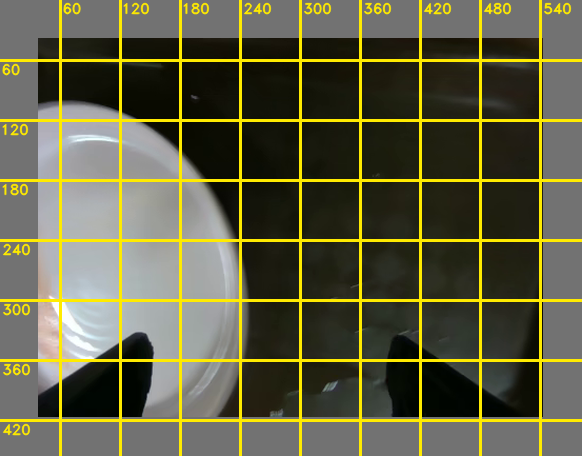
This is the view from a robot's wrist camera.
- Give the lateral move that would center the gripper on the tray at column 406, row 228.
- right 62mm
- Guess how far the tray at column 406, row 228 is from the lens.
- 152mm
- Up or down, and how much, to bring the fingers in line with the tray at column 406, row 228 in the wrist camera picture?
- up 7mm
